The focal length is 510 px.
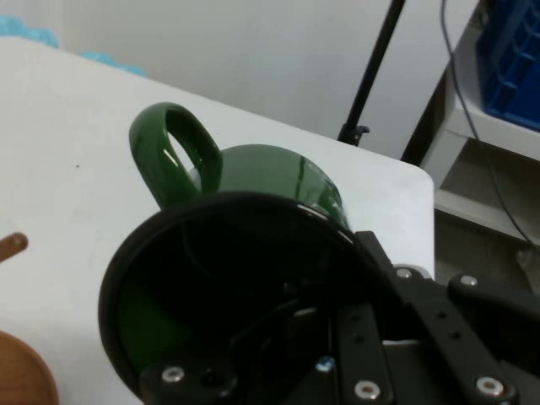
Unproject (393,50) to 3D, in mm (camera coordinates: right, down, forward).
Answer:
(235, -290, 981)

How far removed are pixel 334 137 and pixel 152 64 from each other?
0.423m

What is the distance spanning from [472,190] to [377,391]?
4.584 ft

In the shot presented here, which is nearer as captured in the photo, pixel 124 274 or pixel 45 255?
pixel 124 274

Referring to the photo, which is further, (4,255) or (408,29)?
(408,29)

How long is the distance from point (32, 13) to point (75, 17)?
7.7cm

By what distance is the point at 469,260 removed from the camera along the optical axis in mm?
1416

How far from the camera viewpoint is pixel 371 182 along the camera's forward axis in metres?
0.626

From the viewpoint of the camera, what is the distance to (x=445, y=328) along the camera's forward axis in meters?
0.113

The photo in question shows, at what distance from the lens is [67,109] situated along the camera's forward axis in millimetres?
581

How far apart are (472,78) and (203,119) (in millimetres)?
754

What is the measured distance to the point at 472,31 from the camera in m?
1.361

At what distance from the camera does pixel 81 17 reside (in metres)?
1.004

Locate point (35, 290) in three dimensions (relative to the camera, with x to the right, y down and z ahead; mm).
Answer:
(-187, 71, 410)

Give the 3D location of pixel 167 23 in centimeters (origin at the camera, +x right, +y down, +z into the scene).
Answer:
(-19.9, -34.7, 99.6)

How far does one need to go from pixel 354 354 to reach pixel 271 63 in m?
0.986

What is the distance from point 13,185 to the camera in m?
0.483

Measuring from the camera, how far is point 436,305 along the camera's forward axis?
12.4 cm

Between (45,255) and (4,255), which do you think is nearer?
(4,255)

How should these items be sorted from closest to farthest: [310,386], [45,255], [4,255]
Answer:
[310,386] → [4,255] → [45,255]

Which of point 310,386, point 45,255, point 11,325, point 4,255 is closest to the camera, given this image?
point 310,386

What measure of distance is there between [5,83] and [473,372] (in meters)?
0.621

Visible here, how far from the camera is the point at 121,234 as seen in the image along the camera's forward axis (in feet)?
1.543
